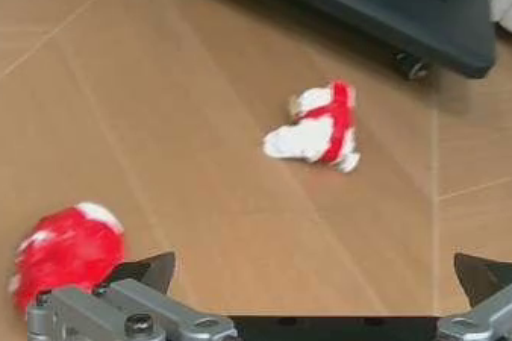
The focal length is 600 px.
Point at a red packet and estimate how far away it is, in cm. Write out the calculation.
Pixel: (68, 252)
Edges: (14, 270), (123, 234)
Size in pixels = √((123 - 14)² + (270 - 234)²) = 115 px
Actual size ≈ 6.8 cm
Distance from the camera = focal length × actual size / size in pixels = 600 × 6.8 / 115 = 35.5 cm
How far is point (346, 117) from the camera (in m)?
0.564
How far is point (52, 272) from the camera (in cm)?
35.1
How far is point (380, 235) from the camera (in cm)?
52.7
